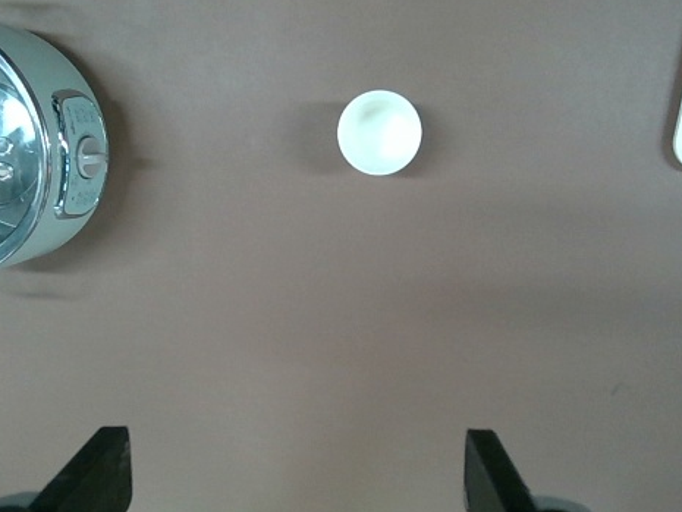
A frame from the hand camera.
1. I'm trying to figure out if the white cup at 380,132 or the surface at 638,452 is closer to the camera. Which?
the white cup at 380,132
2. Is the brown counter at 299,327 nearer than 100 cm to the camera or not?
yes
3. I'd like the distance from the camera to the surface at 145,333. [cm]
about 66.6 cm
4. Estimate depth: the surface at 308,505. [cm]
about 70.8 cm
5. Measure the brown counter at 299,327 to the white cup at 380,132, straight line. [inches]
about 9.4 in
